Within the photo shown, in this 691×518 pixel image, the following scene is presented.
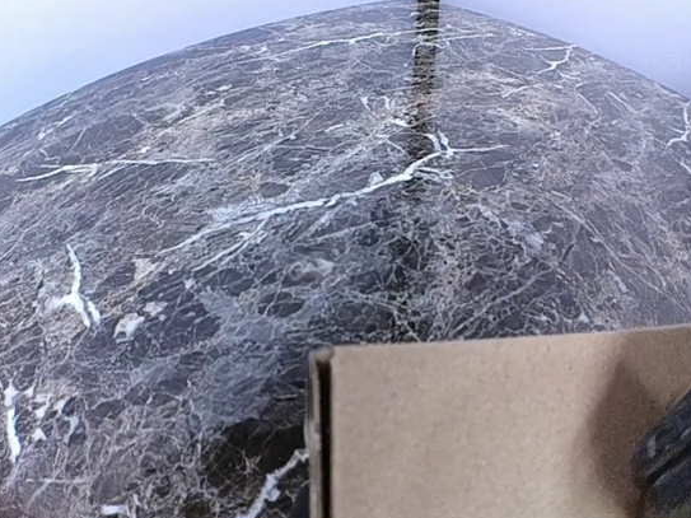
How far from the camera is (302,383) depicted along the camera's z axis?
15.9cm

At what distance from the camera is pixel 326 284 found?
0.194 m

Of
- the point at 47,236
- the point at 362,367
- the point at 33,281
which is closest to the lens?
the point at 362,367

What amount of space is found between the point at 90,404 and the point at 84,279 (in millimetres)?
76

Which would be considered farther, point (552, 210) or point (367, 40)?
point (367, 40)

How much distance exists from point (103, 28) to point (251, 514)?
1.701 ft

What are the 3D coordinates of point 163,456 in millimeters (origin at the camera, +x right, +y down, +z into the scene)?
(-65, 70, 135)

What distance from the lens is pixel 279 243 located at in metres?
0.213

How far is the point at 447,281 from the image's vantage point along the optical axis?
7.63 inches

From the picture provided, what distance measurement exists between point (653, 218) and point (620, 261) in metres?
0.062

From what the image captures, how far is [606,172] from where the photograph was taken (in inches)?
10.38

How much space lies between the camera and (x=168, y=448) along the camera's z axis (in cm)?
13.8

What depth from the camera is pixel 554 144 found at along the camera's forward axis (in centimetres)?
28.7

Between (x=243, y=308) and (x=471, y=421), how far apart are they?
5.64 inches

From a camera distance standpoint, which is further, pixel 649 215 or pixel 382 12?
pixel 382 12

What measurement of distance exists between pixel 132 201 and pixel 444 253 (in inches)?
7.17

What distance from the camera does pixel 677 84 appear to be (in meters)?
0.446

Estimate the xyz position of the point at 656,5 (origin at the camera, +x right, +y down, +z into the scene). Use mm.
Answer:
(423, -345, 420)

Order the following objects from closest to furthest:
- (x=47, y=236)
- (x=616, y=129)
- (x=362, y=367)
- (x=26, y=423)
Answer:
(x=362, y=367), (x=26, y=423), (x=47, y=236), (x=616, y=129)

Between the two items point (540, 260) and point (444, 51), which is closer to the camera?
point (540, 260)

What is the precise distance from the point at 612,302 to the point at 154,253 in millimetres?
229

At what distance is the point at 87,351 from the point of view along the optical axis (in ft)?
0.545

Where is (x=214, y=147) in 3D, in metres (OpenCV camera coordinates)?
(-0.089, -0.077, 0.283)
